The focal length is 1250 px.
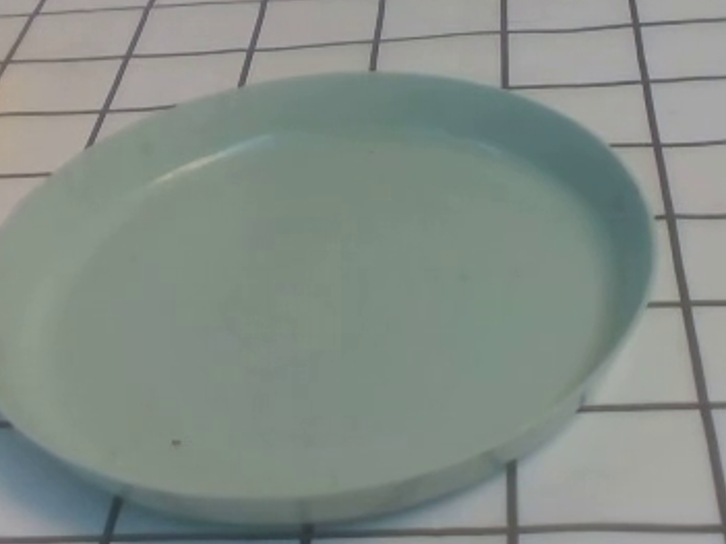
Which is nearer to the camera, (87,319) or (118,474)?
(118,474)

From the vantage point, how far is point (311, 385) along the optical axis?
333mm

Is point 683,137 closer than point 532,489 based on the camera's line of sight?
No

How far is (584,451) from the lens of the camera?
0.309 m

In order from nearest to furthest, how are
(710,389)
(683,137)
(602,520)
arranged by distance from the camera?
(602,520) → (710,389) → (683,137)

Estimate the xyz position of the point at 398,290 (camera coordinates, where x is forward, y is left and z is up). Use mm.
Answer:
(360, -10, -5)

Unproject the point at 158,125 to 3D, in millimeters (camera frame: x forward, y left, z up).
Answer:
(413, 66, 47)

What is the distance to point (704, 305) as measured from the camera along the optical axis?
34.8 centimetres

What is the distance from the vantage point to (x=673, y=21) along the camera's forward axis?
474mm

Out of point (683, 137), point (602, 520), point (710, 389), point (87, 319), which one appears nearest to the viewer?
point (602, 520)

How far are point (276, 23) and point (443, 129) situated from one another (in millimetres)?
119

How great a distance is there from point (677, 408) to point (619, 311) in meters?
0.034

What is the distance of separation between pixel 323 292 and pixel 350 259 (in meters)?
0.016

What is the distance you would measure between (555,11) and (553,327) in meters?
0.189

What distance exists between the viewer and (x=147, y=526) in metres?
0.305

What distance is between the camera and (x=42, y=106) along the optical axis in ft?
1.551

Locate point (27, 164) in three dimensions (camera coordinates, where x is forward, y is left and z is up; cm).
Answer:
(44.3, 11.6, 3.7)

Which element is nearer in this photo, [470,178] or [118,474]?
[118,474]

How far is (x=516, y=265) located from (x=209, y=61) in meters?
0.179

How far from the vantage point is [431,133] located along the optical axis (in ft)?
1.365

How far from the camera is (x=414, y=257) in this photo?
14.57 inches

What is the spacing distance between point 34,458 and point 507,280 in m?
0.138

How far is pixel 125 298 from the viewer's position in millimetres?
370
